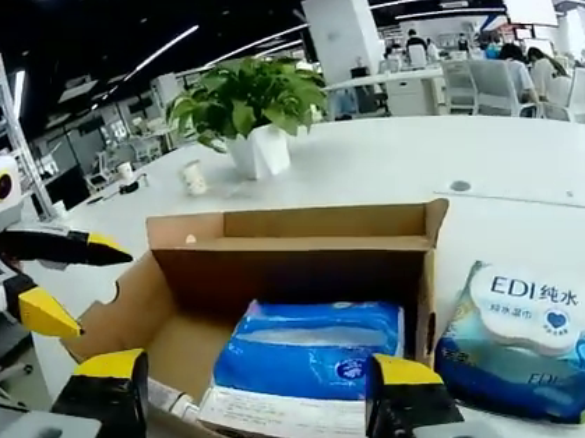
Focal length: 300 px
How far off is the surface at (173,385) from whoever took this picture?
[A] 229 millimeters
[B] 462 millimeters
A
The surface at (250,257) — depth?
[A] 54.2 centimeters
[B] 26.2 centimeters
B
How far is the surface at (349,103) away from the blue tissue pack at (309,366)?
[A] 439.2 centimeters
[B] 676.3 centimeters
A
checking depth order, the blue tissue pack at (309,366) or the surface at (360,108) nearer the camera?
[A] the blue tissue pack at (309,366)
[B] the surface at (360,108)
A
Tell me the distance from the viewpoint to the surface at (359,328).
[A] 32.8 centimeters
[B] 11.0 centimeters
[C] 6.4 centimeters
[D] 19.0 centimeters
D
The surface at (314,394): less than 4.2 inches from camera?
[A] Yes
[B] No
B
